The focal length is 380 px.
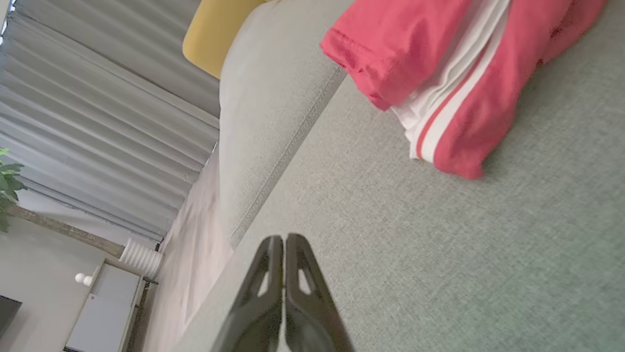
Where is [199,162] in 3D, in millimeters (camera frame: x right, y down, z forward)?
(-1163, -135, 3829)

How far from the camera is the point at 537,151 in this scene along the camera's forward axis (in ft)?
0.545

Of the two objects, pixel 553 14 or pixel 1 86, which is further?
pixel 1 86

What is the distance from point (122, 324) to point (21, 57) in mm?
2525

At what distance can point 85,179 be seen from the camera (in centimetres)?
366.2

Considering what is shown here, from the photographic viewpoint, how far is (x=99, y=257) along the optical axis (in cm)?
335.5

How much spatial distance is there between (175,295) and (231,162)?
1852 mm

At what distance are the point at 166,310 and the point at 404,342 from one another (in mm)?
2506

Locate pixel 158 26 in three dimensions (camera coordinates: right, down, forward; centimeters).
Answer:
(-135.2, -131.1, 334.7)

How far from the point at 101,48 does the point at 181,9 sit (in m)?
0.797

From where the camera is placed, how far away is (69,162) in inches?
140.61

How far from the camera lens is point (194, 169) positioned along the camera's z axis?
384.6 centimetres

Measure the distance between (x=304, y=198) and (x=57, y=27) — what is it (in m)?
3.826

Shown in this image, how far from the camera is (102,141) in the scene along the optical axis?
3569mm

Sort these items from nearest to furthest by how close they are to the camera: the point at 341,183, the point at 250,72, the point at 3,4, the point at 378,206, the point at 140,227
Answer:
the point at 378,206, the point at 341,183, the point at 250,72, the point at 3,4, the point at 140,227

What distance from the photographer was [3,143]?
3.390 meters

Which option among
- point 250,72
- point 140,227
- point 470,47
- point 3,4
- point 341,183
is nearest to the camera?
point 470,47

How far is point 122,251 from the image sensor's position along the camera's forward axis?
3.309 meters

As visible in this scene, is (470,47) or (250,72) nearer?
(470,47)

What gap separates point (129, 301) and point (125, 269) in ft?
1.184

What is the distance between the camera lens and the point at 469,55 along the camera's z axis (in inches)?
7.58

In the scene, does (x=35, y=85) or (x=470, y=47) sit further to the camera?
(x=35, y=85)

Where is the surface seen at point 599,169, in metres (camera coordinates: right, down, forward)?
(0.103, -0.002, 0.143)
